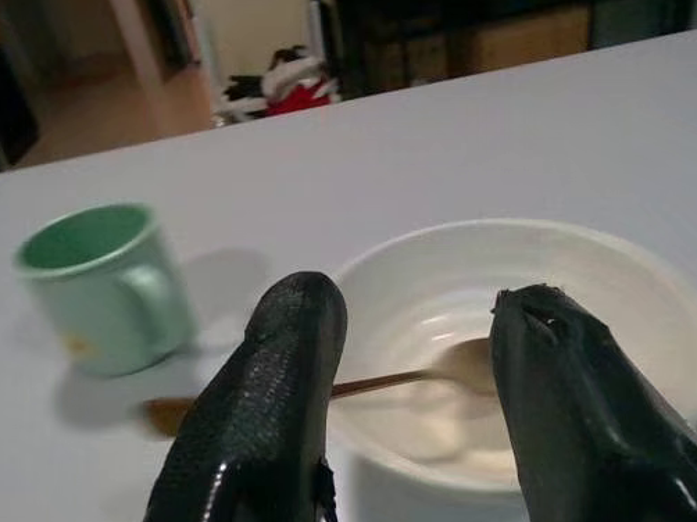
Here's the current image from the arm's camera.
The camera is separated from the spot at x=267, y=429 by 61mm.
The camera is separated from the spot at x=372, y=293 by 294mm.
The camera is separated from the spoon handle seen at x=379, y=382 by 236mm.
